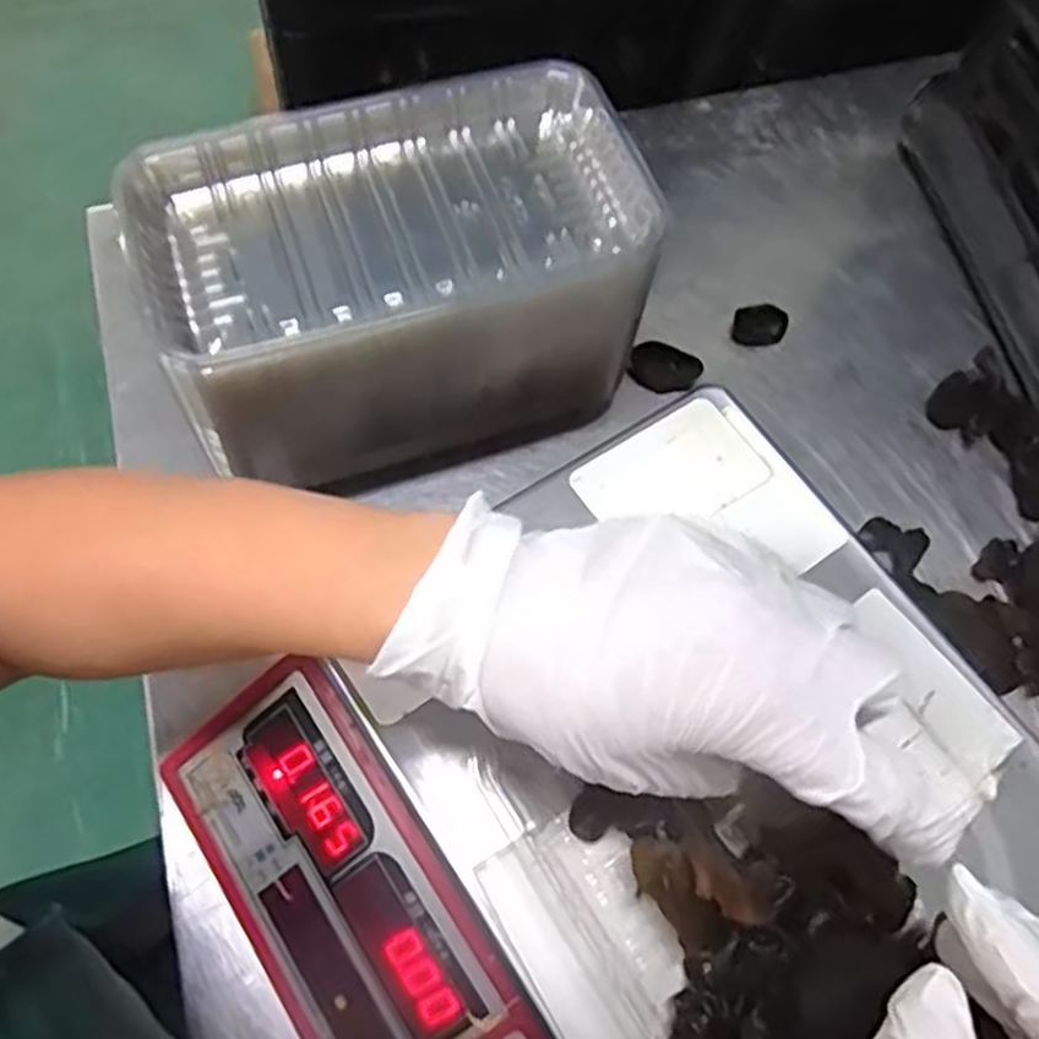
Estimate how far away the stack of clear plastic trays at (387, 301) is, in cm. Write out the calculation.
Edge pixels: (143, 320), (663, 200)
Actual span ≈ 28.2 cm
Span in the image = sqrt((663 - 143)^2 + (320 - 200)^2) = 534 px
Focal length ≈ 870 px
Distance = focal length * actual span / span in the image = 870 * 28.2 / 534 = 45.9 cm
